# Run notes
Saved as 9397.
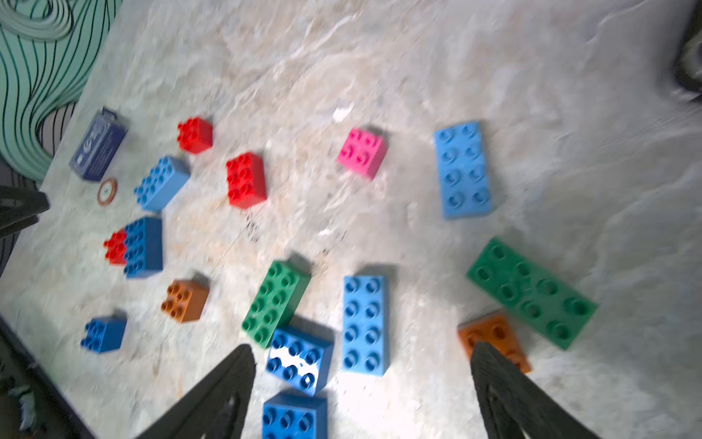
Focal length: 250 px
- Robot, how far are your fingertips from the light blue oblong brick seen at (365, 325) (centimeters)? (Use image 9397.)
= 9.0
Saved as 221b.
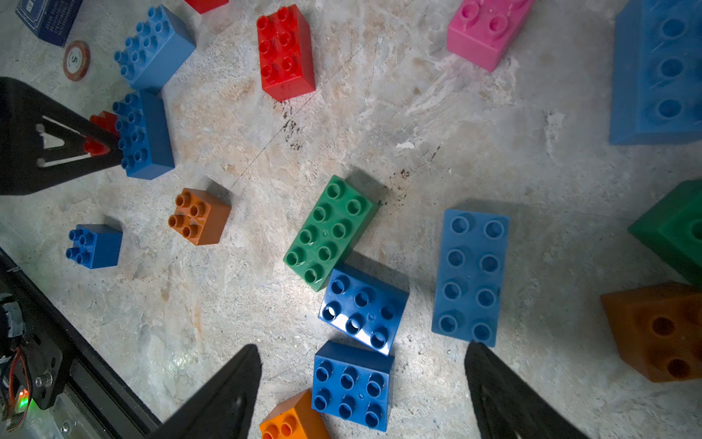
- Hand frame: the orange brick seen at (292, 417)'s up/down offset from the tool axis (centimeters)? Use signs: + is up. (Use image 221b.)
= -9.0
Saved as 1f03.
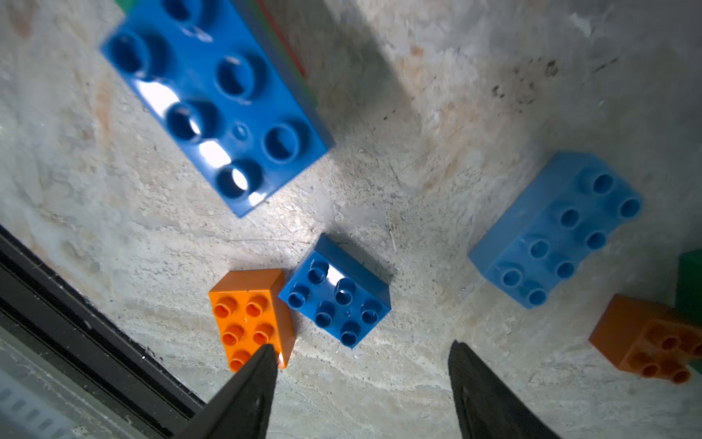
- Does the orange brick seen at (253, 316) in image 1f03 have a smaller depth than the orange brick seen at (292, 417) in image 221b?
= Yes.
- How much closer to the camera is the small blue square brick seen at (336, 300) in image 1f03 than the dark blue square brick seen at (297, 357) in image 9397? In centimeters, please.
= 7.6
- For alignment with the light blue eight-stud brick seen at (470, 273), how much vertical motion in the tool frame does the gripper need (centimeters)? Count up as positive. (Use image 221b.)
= +0.5
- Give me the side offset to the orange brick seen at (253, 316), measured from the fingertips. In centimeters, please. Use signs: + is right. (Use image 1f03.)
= -5.1
